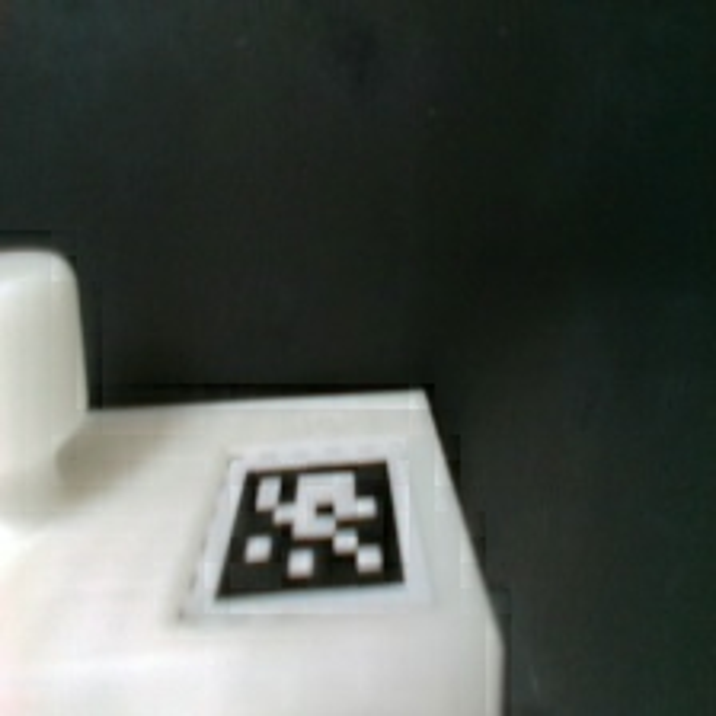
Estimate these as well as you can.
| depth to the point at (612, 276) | 91 millimeters. |
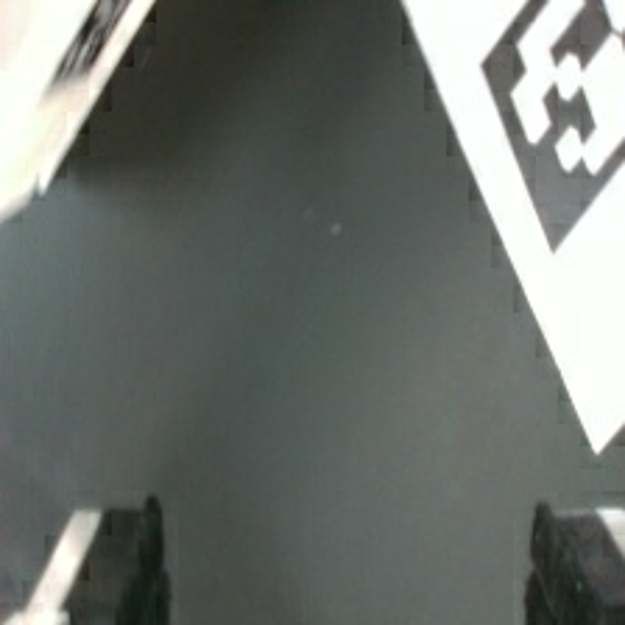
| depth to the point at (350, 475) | 170 millimeters. |
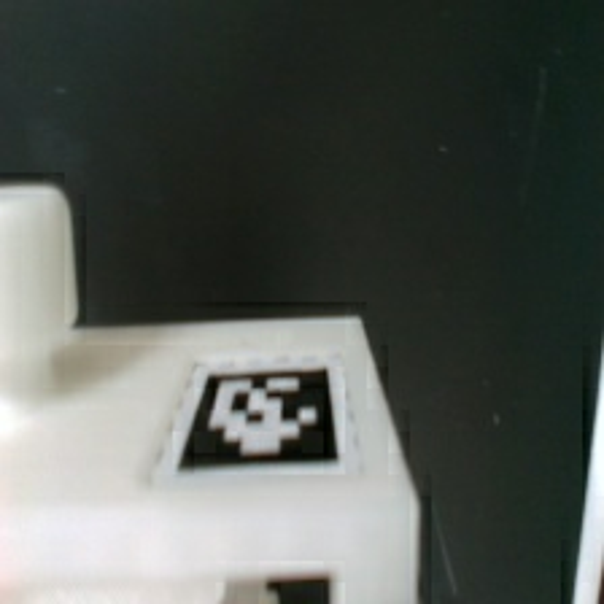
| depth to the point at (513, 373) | 160 millimeters. |
